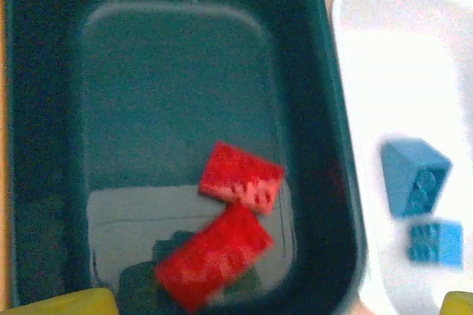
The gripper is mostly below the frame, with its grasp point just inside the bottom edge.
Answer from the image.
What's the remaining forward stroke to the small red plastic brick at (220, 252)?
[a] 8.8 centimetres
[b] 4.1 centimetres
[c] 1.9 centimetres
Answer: a
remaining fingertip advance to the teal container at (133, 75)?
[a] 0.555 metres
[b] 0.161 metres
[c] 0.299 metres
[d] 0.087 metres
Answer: b
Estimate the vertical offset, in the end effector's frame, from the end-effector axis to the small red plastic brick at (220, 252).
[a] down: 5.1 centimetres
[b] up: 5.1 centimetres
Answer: a
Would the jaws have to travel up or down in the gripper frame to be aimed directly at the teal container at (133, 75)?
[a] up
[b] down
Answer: a
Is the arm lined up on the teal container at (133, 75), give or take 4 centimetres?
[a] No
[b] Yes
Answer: a
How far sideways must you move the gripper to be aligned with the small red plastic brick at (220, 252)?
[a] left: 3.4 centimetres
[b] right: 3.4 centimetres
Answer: a
